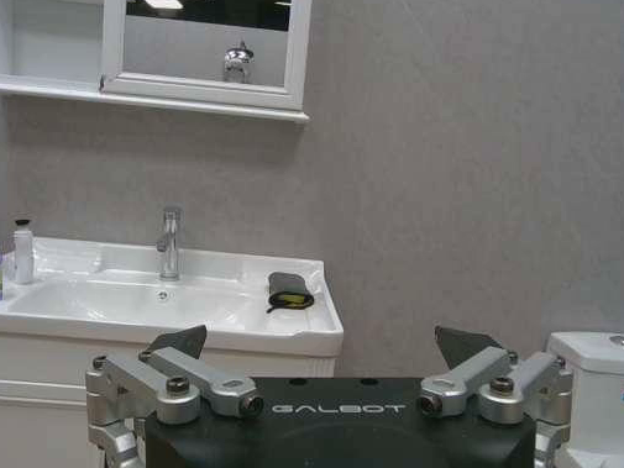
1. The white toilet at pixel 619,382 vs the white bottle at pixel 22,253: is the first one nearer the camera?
no
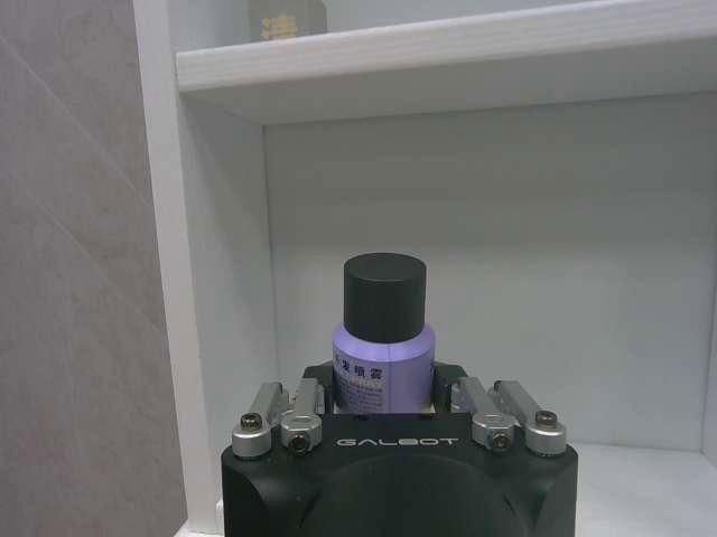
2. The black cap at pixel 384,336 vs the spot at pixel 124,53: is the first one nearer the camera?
yes
